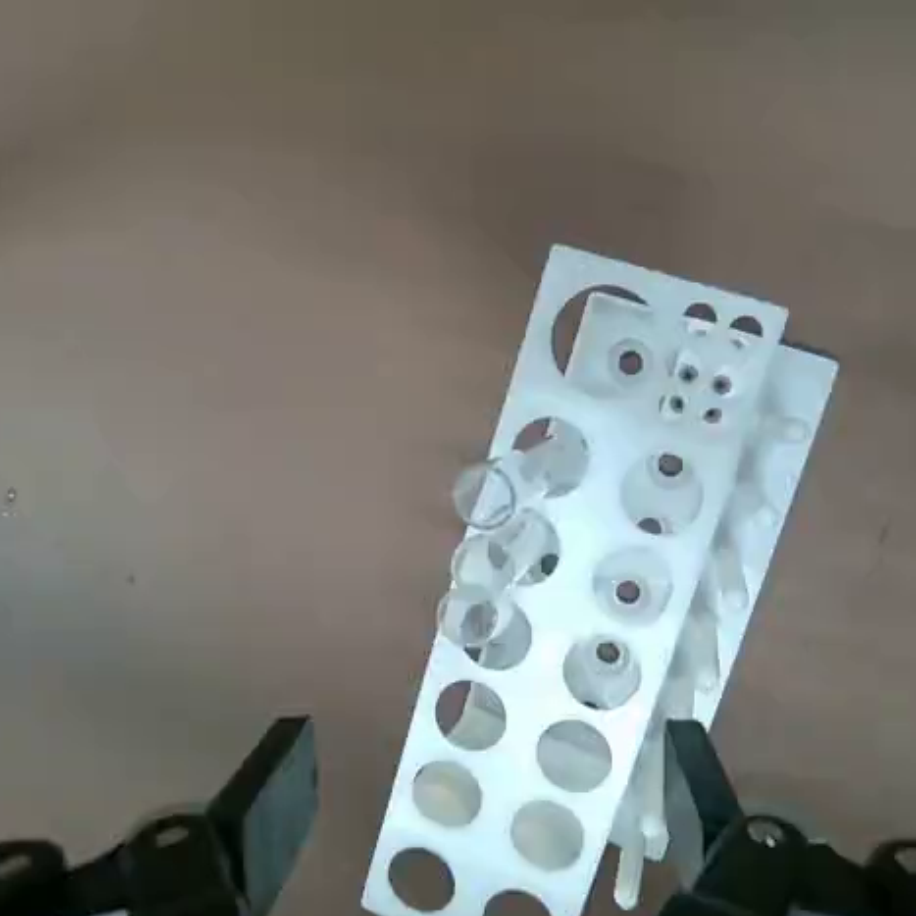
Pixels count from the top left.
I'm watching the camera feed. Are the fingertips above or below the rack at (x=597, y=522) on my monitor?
below
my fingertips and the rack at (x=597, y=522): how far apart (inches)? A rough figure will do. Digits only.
3
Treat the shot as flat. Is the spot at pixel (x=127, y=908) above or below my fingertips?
below
